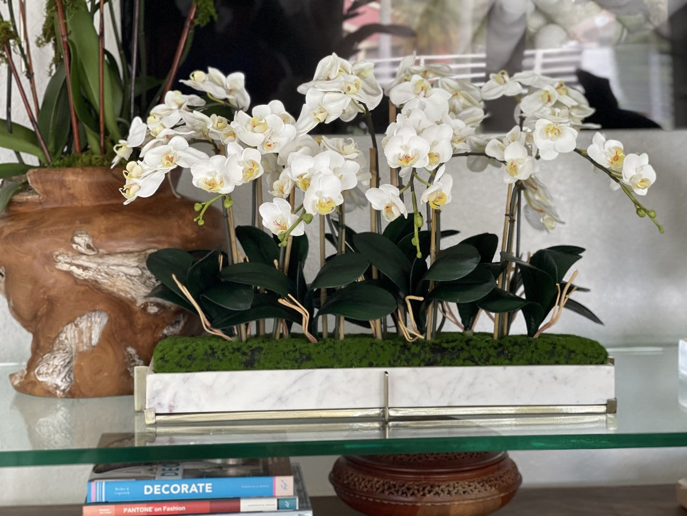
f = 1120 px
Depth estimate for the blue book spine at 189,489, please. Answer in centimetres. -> 138
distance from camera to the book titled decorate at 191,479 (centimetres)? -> 138
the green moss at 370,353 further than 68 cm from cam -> Yes
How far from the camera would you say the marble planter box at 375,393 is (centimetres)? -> 142
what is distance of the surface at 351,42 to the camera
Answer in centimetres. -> 180
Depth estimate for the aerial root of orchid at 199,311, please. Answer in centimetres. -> 142
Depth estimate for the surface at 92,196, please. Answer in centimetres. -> 152
